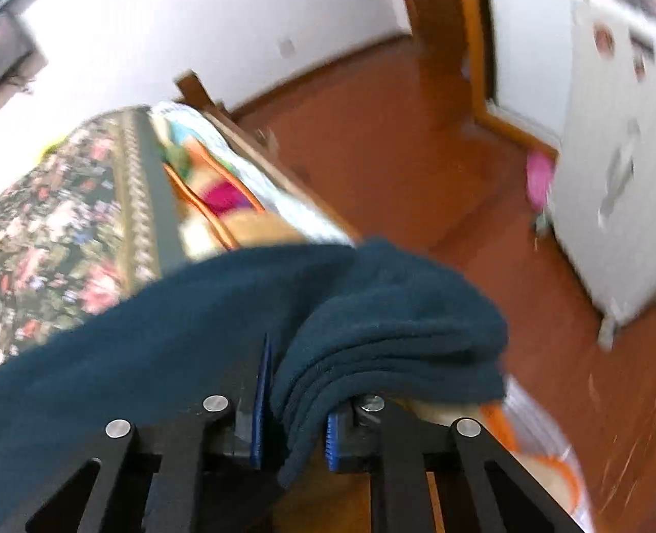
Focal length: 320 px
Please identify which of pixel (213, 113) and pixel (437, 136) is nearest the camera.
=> Pixel (213, 113).
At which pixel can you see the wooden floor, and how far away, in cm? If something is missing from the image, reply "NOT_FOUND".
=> (400, 133), 108.3 centimeters
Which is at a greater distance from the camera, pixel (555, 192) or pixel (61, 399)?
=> Pixel (555, 192).
